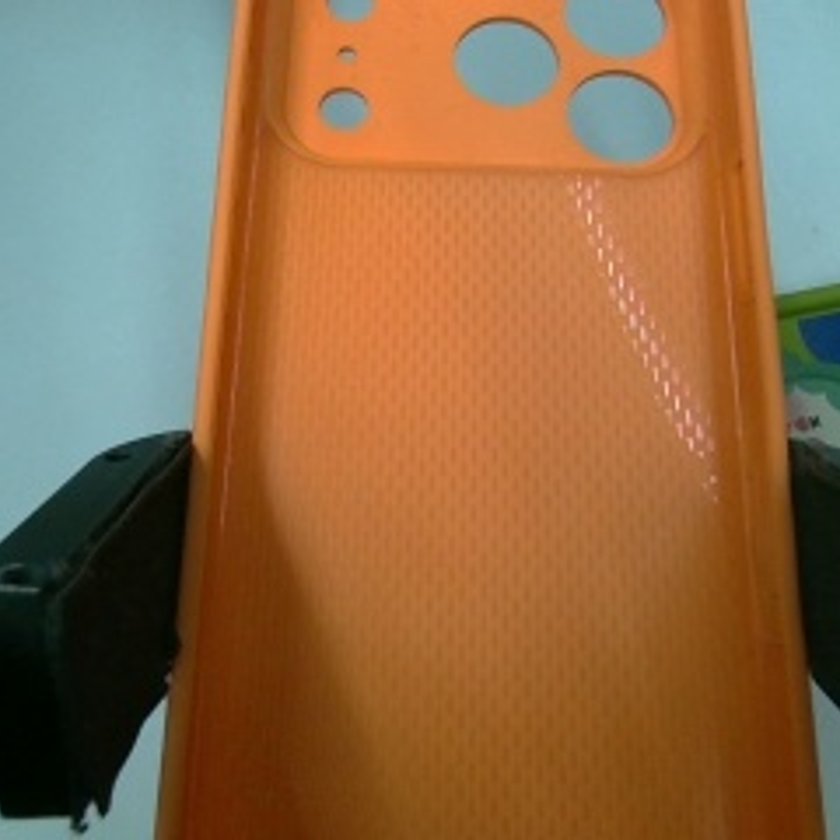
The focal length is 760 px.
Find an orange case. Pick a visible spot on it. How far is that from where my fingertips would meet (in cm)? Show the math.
Where the fingertips would meet: at (466, 478), depth ≈ 11.2 cm
Orange case: at (491, 659), depth ≈ 8.8 cm
Ahead = object depth − fingertip depth = 8.8 − 11.2 = -2.4 cm
Right of the fingertips ≈ 0.1 cm
Down from the fingertips ≈ 1.9 cm
Straight-line distance = √(ahead² + right² + down²) = √((-2.4)² + 0.1² + 1.9²) = 3.1 cm
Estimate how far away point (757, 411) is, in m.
0.089
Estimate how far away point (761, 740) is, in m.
0.085
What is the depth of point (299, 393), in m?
0.094
